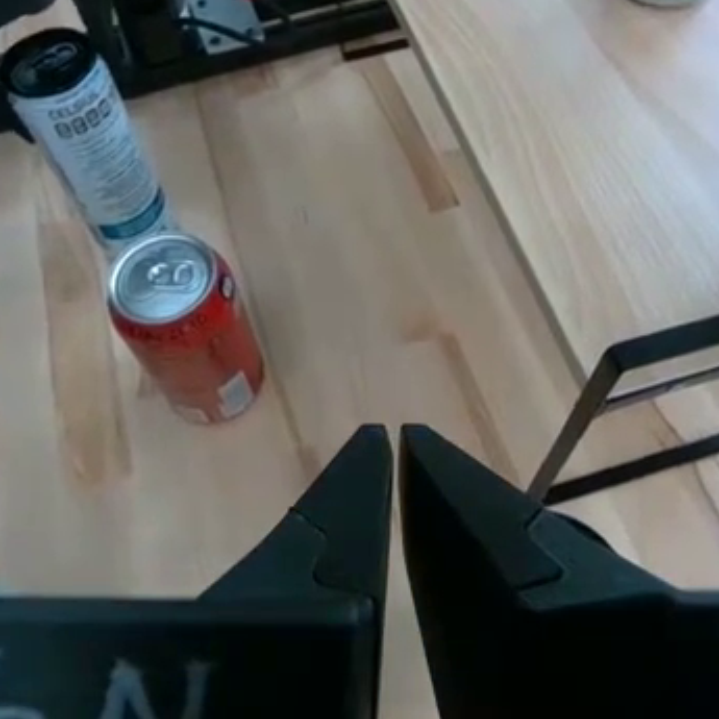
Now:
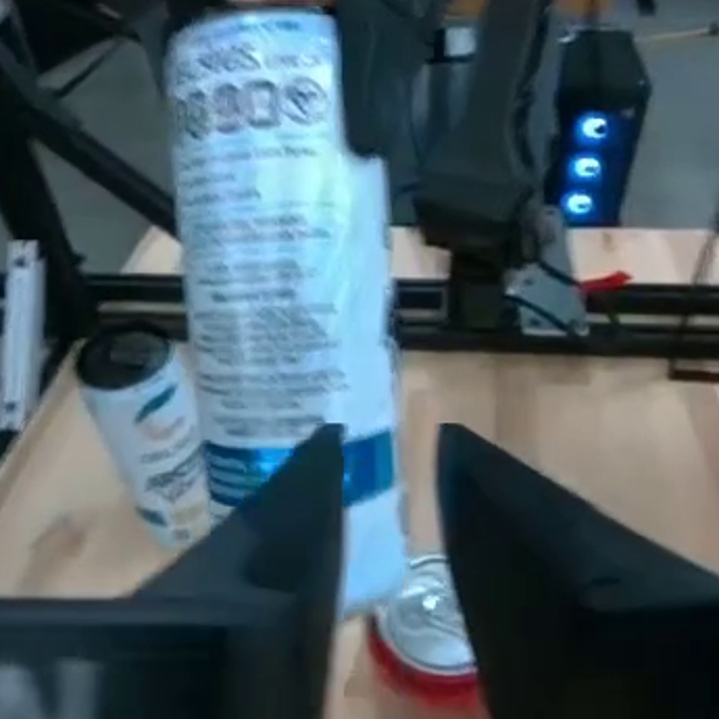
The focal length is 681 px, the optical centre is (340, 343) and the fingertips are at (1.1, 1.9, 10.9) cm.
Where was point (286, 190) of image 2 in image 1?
out of view
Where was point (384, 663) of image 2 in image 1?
[125, 330]
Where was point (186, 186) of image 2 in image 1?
out of view
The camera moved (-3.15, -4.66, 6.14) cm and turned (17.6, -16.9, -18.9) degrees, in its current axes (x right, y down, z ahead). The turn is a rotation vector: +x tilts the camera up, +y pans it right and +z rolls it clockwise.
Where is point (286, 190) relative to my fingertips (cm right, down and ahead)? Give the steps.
Same point in image 1: out of view, so can't triangulate
Depth ~ 16.2 cm
Right of the camera = (x - centre x) * depth / focal length = (286 - 340) * 16.2 / 681 = -1.3 cm
Down from the camera = (y - centre y) * depth / focal length = (190 - 343) * 16.2 / 681 = -3.6 cm
Offset = (right, down, depth) - fingertips = (-1.3, -3.6, 16.2) - (1.1, 1.9, 10.9) = (-2.4, -5.5, 5.3) cm
Between the fingers? no
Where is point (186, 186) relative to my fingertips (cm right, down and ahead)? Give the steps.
Same point in image 1: out of view, so can't triangulate
Depth ~ 17.3 cm
Right of the camera = (x - centre x) * depth / focal length = (186 - 340) * 17.3 / 681 = -3.9 cm
Down from the camera = (y - centre y) * depth / focal length = (186 - 343) * 17.3 / 681 = -4.0 cm
Offset = (right, down, depth) - fingertips = (-3.9, -4.0, 17.3) - (1.1, 1.9, 10.9) = (-5.0, -5.9, 6.4) cm
Between the fingers? no
